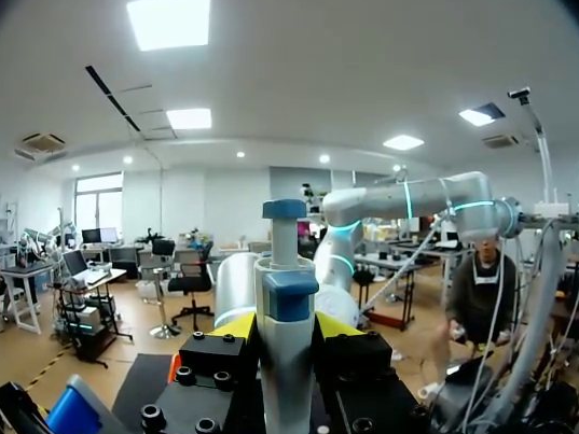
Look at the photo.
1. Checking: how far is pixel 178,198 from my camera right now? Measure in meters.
4.72 metres.
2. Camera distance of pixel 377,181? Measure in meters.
6.03 metres.
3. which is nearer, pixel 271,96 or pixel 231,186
Pixel 271,96.
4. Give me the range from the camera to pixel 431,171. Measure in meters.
5.53 metres.
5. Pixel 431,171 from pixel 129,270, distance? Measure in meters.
8.09 metres.
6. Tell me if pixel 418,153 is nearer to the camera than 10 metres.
Yes.
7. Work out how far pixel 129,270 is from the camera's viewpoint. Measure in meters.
4.07 metres.
